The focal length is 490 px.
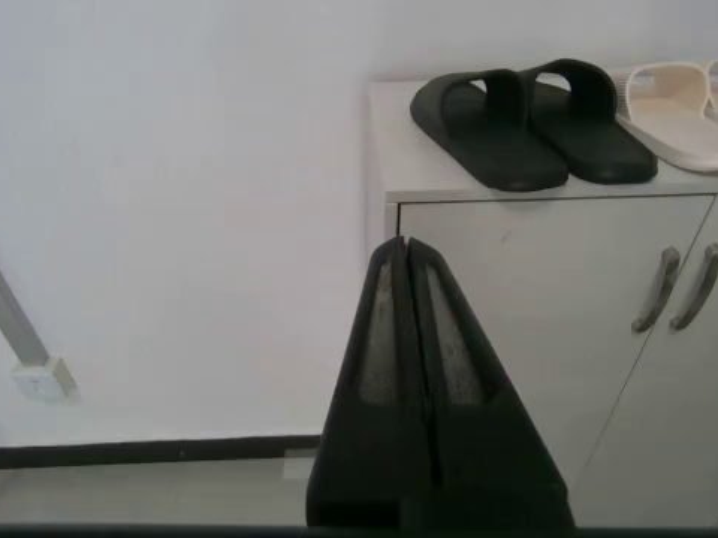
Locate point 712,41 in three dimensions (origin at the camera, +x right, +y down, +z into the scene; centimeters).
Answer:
(39.5, -25.5, 53.7)

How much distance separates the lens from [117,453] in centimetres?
87.9

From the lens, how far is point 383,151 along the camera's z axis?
1.222 ft

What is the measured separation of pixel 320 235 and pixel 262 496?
0.52 m

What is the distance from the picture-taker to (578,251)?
1.171 feet

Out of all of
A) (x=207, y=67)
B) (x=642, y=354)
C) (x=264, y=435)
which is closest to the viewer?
(x=642, y=354)

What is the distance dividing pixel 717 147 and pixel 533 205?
0.481 feet

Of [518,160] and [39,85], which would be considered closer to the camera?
[518,160]

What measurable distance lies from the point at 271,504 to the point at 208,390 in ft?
0.79

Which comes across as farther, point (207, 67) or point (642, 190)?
point (207, 67)

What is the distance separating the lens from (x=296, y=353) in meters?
0.77

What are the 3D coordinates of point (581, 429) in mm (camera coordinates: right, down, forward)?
(227, 165, 493)

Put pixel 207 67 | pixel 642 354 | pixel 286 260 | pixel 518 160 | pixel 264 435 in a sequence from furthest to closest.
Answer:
1. pixel 264 435
2. pixel 286 260
3. pixel 207 67
4. pixel 642 354
5. pixel 518 160

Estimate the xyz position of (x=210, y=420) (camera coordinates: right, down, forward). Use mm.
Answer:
(-261, 264, 850)

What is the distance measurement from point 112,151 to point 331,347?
1.317 ft

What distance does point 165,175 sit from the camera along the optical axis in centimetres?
59.0

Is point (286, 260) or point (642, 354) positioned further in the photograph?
point (286, 260)

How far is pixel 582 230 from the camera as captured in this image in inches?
13.65

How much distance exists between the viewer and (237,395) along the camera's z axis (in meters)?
0.81

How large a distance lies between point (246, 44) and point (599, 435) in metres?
0.55

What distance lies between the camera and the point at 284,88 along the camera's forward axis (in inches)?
21.33

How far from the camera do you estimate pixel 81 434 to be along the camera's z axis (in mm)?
855

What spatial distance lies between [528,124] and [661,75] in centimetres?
12.6
